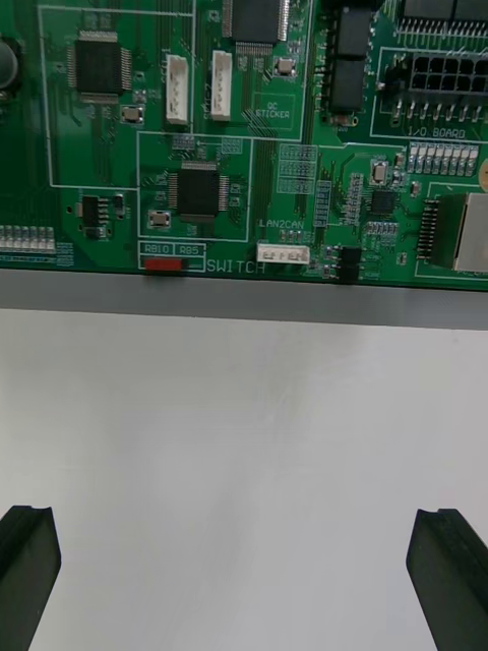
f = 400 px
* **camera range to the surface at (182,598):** 25 cm
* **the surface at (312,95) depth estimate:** 9 cm
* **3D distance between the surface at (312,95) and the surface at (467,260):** 5 cm
